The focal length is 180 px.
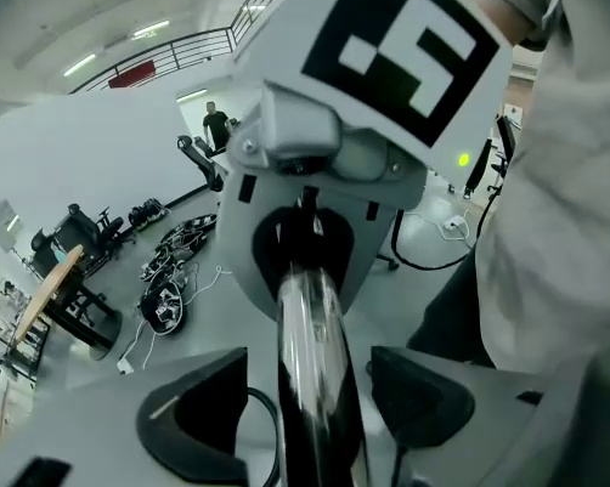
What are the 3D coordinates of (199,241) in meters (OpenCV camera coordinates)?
(-1.108, -0.040, 1.799)

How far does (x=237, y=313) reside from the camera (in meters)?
1.128

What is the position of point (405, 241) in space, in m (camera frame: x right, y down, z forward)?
(0.782, -0.029, 1.330)

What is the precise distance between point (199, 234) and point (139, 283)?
35.44 inches

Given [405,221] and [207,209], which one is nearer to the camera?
[405,221]

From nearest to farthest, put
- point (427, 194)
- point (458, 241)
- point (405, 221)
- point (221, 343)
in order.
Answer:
point (221, 343)
point (458, 241)
point (405, 221)
point (427, 194)

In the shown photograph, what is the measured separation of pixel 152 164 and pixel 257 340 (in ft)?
11.792

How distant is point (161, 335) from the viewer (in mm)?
1072

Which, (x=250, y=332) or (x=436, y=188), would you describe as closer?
(x=250, y=332)

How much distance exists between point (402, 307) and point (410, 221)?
86.9 centimetres

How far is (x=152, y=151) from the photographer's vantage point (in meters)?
2.570

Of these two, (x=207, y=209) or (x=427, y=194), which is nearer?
(x=427, y=194)

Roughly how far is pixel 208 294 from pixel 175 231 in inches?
49.94

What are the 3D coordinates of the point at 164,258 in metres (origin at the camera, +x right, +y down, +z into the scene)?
(-1.414, 0.123, 1.595)

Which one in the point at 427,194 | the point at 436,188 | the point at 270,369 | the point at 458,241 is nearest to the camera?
the point at 270,369

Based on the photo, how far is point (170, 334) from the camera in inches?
42.17

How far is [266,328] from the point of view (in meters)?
1.015

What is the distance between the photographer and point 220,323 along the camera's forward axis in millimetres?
1088

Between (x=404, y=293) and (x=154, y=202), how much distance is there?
3.864m

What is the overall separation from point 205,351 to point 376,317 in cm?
105.0

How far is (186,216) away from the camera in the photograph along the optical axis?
264.0 centimetres

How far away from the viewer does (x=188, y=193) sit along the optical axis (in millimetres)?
3290

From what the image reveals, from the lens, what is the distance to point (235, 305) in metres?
1.184
